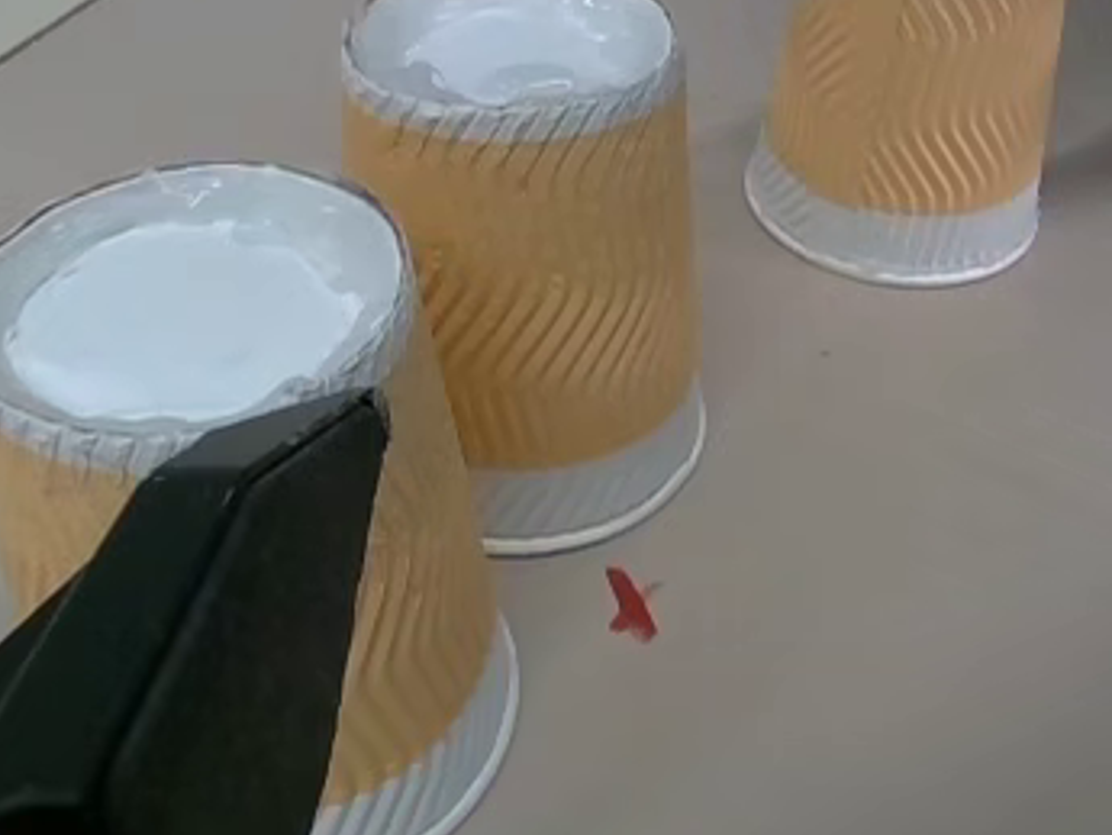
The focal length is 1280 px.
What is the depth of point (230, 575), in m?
0.072
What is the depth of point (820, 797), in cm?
20.9
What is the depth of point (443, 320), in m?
0.209
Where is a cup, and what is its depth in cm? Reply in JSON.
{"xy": [900, 156], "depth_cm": 28.6}
